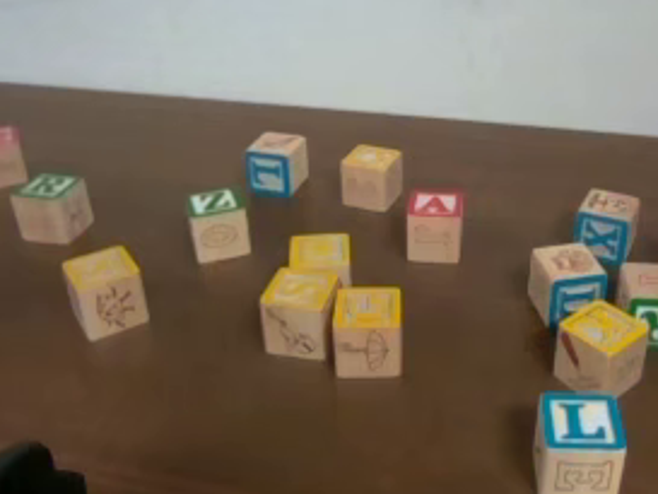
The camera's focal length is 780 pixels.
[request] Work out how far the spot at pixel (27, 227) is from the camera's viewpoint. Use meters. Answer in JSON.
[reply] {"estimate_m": 0.492}
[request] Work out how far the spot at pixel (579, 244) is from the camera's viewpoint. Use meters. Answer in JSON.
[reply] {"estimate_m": 0.400}
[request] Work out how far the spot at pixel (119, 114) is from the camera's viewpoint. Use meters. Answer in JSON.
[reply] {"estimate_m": 0.664}
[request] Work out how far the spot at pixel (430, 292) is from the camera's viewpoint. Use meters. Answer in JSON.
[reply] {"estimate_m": 0.426}
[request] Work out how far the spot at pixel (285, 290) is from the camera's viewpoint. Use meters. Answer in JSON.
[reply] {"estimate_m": 0.381}
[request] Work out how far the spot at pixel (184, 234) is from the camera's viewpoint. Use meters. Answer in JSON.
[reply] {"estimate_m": 0.494}
